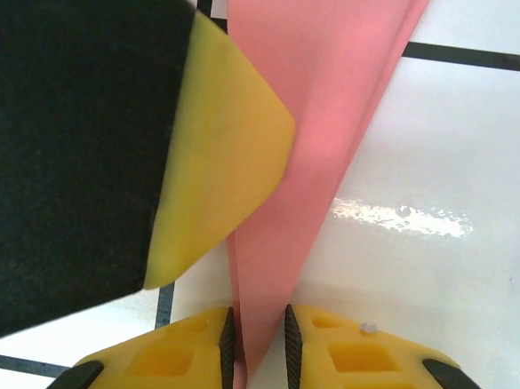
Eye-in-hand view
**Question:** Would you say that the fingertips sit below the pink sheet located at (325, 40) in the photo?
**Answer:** yes

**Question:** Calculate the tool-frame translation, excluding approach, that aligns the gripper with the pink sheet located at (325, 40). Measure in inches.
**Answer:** 0.6 inches to the right, 2.7 inches up

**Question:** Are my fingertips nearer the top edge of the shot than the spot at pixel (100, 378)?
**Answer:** yes

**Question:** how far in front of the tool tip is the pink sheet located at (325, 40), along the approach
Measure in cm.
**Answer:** 1.8 centimeters

